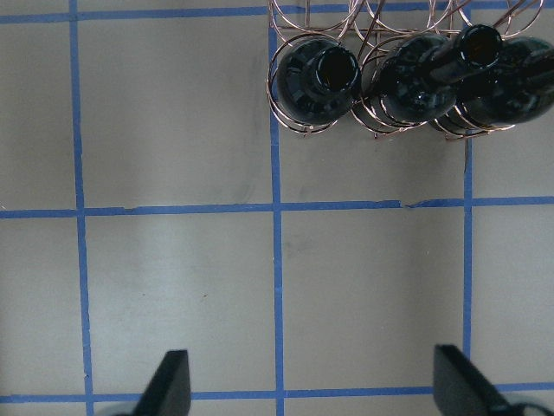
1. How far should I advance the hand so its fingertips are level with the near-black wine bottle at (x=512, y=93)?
That'd be 17.4 cm.
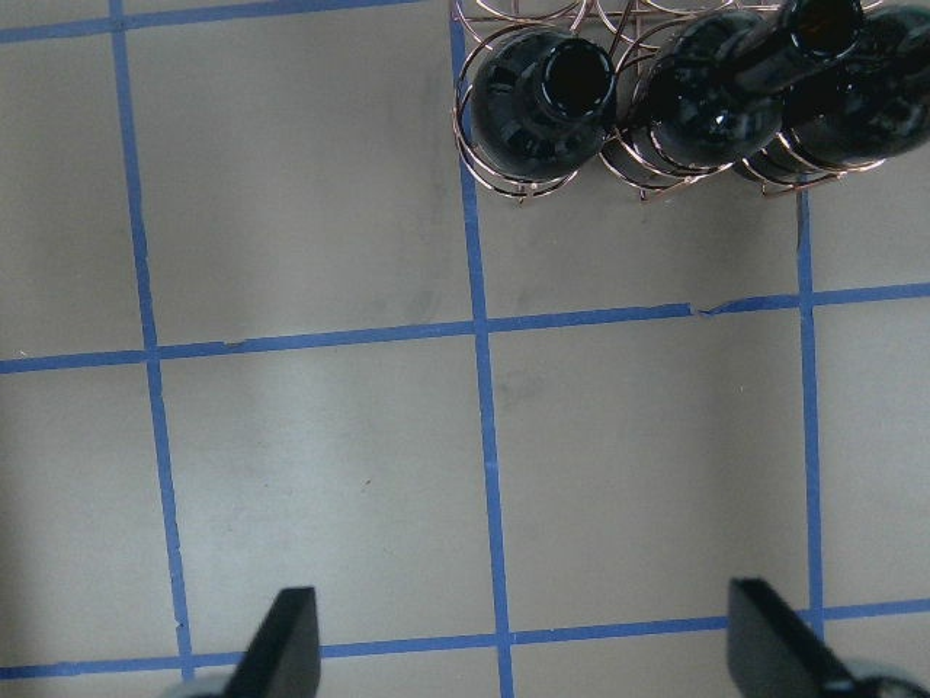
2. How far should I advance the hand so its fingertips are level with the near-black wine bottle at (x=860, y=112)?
That'd be 17.5 cm.
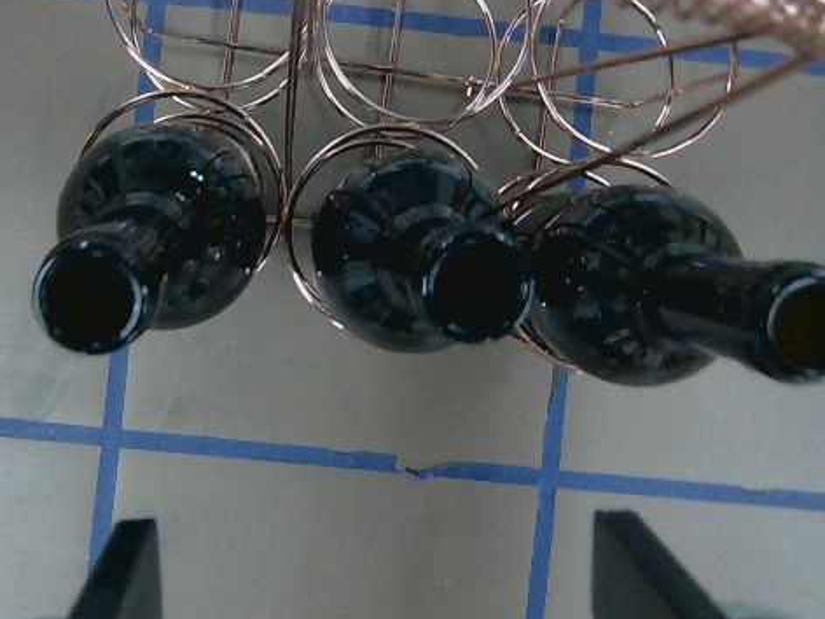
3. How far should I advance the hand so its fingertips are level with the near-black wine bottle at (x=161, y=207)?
That'd be 7.5 cm.
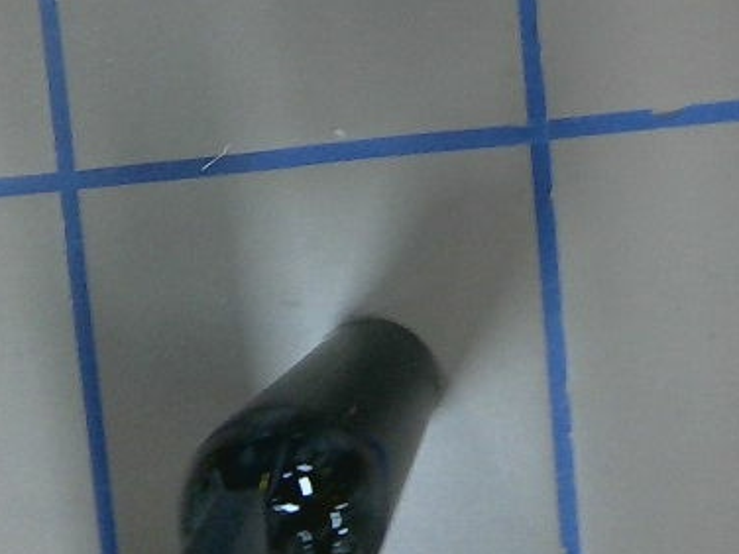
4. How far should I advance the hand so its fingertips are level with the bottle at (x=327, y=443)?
That'd be 15.1 cm.
